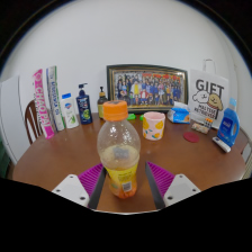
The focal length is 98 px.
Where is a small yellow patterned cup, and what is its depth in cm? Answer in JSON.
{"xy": [154, 125], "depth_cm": 36.8}
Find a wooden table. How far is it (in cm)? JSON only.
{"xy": [62, 152], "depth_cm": 33.6}
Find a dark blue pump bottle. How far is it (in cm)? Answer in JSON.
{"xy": [85, 106], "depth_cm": 52.0}
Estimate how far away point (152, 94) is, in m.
0.648
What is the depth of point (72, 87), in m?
0.655
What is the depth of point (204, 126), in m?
0.439
